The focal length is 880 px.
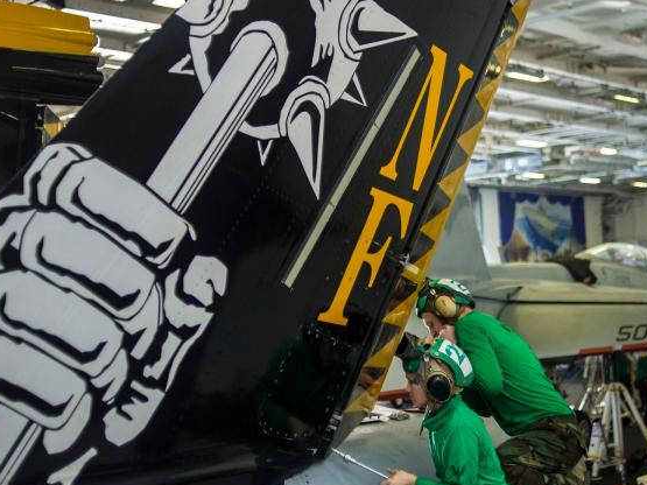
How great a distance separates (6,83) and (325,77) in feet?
6.83

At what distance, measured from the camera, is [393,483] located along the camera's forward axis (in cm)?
296

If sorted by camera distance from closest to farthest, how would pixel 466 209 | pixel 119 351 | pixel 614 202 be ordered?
pixel 119 351
pixel 466 209
pixel 614 202

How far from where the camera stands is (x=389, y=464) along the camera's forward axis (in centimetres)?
323

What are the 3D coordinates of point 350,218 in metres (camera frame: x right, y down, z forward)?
(0.09, -0.08, 2.79)

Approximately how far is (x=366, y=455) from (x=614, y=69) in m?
17.2

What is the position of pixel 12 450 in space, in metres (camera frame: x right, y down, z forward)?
(-0.75, 0.50, 2.17)

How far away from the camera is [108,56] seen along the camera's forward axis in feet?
47.5

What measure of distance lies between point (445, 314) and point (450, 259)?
8368mm

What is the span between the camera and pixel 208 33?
2.50m

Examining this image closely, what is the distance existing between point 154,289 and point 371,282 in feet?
2.57

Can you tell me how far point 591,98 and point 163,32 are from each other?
19.5 meters

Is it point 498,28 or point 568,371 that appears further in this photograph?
point 568,371

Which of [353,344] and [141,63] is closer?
[141,63]

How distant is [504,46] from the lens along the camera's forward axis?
10.5 feet

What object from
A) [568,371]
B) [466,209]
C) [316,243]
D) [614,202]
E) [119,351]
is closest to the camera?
[119,351]

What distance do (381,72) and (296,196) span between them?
1.67 feet

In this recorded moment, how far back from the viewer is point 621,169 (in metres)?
31.8

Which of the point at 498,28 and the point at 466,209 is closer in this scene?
the point at 498,28

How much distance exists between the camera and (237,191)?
8.33ft

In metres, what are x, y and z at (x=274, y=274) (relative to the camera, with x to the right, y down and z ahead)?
(-0.15, 0.10, 2.65)

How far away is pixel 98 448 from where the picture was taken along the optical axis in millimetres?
2307

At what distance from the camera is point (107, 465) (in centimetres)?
233
